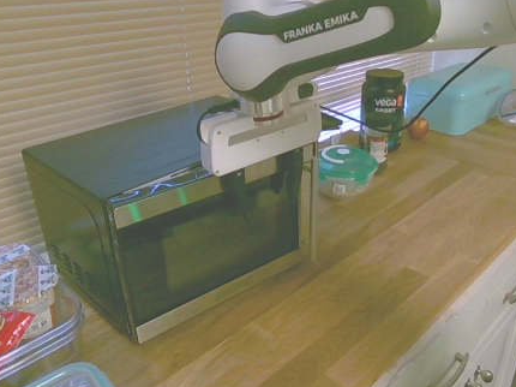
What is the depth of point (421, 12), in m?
0.402
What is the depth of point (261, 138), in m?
0.691
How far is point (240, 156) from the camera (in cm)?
67.9
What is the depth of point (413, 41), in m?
0.418
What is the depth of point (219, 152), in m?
0.655
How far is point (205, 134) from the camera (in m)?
0.650
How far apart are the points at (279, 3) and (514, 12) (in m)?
0.285
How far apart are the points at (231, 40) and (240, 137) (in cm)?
18.9
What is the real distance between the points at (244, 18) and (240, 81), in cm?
6.4
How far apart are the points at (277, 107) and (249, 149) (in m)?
0.075
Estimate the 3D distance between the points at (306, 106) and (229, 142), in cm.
13.2
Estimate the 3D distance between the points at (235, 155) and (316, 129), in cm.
14.6
